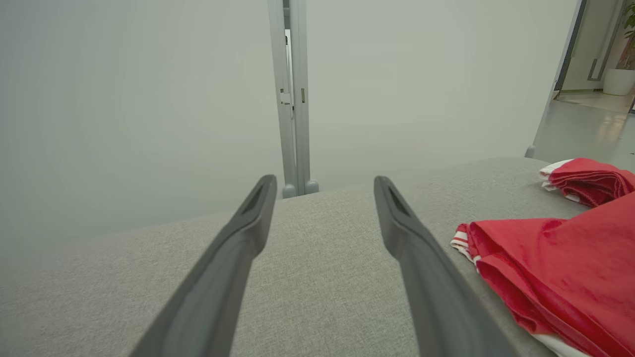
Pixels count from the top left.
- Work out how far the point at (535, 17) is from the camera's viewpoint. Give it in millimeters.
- Depth: 724 millimeters.
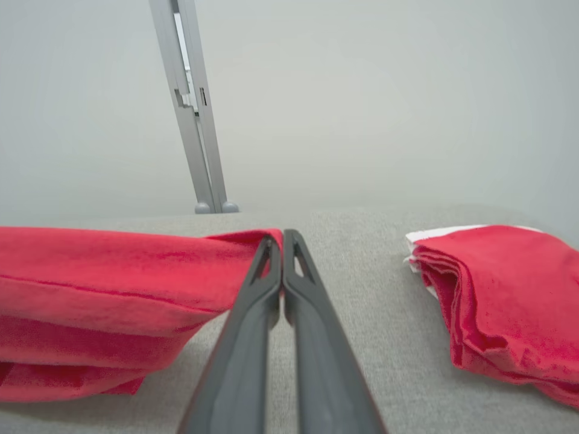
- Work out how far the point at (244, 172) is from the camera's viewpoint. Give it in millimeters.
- Depth: 682 millimeters.
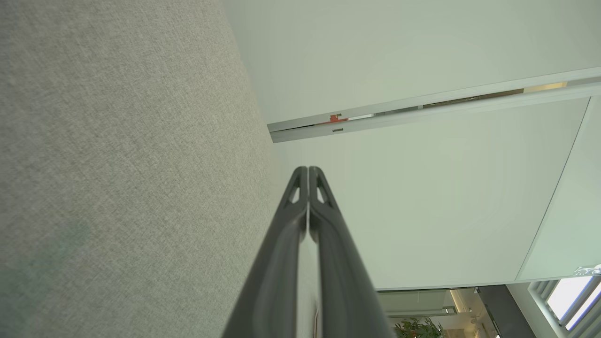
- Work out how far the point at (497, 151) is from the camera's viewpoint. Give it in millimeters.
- Depth: 731 millimeters.
